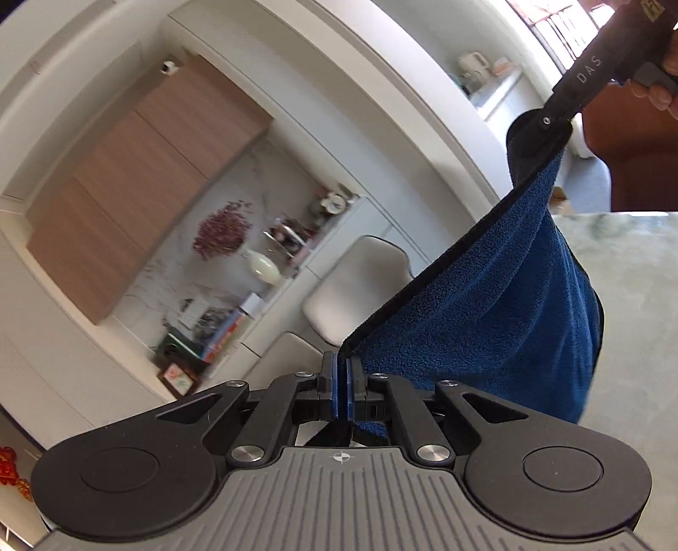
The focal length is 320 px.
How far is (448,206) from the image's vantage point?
149.6 cm

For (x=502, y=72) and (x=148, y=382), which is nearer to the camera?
(x=148, y=382)

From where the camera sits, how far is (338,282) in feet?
3.964

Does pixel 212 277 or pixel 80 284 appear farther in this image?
pixel 212 277

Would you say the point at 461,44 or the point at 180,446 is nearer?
the point at 180,446

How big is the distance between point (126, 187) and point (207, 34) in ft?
2.503

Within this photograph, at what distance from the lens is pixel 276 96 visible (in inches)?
45.09

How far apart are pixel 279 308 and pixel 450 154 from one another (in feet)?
3.277

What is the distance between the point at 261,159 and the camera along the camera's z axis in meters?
1.457

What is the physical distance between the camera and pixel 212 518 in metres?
0.039

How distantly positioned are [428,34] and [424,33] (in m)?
0.030

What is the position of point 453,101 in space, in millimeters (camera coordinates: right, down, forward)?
(466, -782, 1145)

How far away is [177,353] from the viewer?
4.241 ft

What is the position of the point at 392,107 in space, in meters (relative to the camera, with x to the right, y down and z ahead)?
(0.211, -0.783, 1.243)

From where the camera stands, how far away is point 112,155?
101.8 centimetres

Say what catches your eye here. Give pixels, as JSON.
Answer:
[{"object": "pale marble table", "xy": [636, 296]}, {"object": "blue towel", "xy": [487, 305]}]

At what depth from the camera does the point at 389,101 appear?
3.977ft

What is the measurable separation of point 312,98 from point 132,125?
2.653ft
